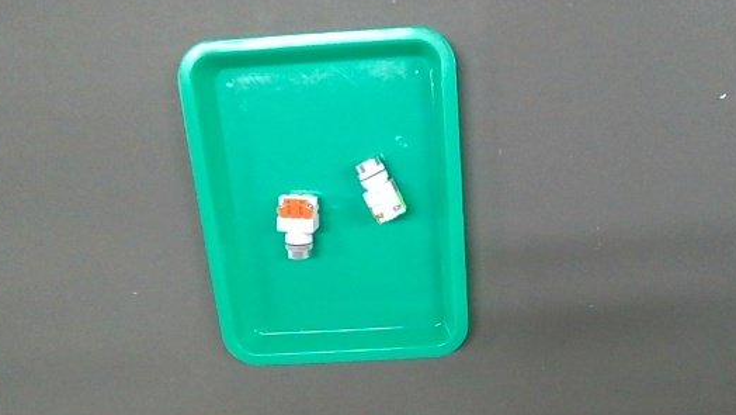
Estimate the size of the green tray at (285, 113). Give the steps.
True size ≈ 32.9 cm
Opposite edges: (314, 35), (335, 360)
Apparent size = √((335 - 314)² + (360 - 35)²) = 326 px
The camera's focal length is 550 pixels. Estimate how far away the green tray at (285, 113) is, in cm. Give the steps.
Depth = focal length × true size / apparent size = 550 × 32.9 / 326 = 55.5 cm
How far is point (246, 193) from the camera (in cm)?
56.8
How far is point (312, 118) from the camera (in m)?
0.55
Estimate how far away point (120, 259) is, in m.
0.59
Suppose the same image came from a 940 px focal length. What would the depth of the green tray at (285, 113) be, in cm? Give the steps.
Depth = focal length × true size / apparent size = 940 × 32.9 / 326 = 94.9 cm
